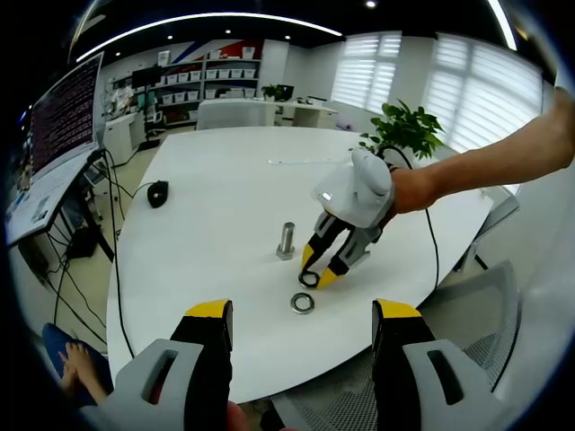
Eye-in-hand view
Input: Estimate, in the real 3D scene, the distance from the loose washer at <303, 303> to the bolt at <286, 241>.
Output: 0.103 m
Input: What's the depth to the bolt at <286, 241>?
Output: 0.309 m
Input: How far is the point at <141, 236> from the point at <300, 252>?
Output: 0.334 m
